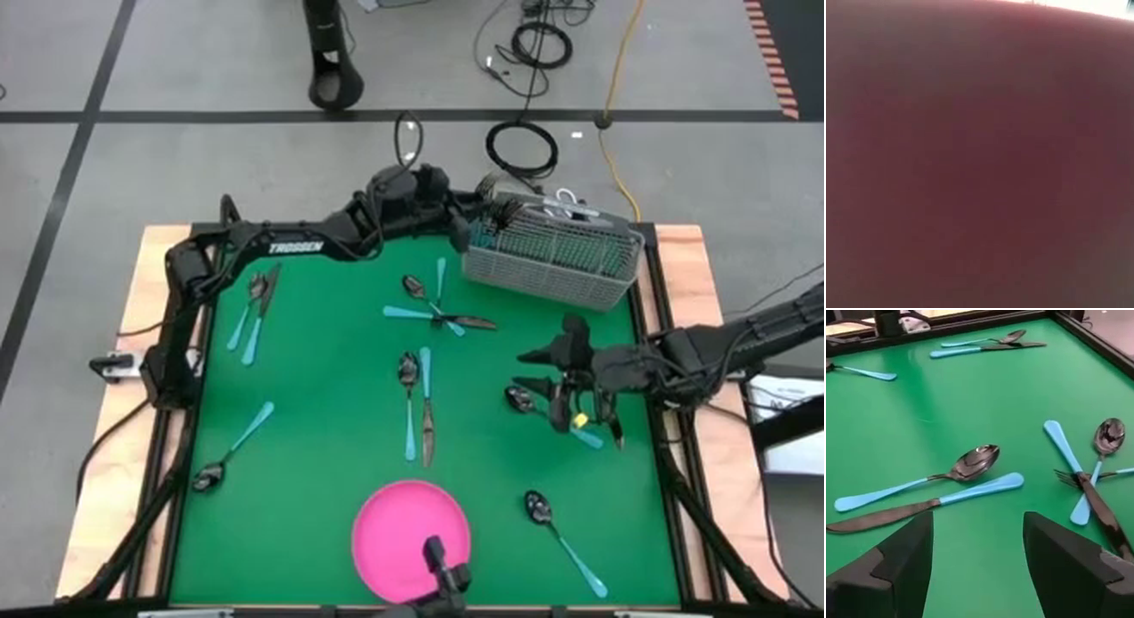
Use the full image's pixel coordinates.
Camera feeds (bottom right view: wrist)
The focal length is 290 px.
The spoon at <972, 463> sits 234 mm from the gripper's fingertips.
